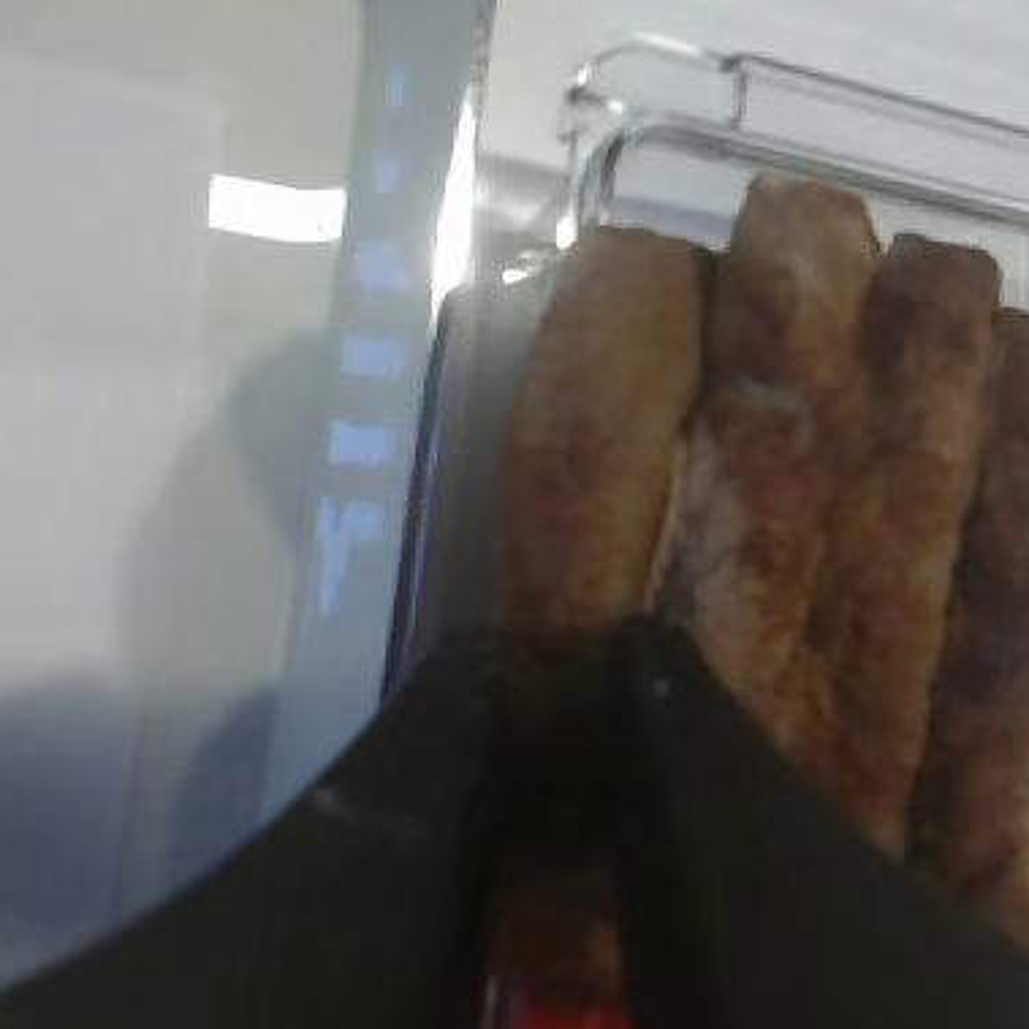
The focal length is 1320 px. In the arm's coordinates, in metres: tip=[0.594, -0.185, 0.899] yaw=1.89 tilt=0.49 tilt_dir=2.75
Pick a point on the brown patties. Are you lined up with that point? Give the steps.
Brown patties: pixel (881, 555)
Going straight down, the gripper lands at: (558, 727)
Gap right in the picture ~ 0.035 m
Gap up in the picture ~ 0.015 m
Picture right, in the arm's axes = (cos(yaw), sin(yaw)) = (cos(1.89), sin(1.89)) = (-0.314, 0.949)
Picture up, in the arm's axes = (-sin(yaw), cos(yaw)) = (-0.949, -0.314)
Move = gap right * picture right + gap up * picture up = 0.035 * (-0.314, 0.949) + 0.015 * (-0.949, -0.314) = (-0.025, 0.029) m
Target = tip + move = (0.594, -0.185) + (-0.025, 0.029) = (0.569, -0.156) m
Length of the move = sqrt((-0.025)**2 + 0.029**2) = 0.038 m
Lined up (within 0.02 m)? 0.038 >= 0.02, so no
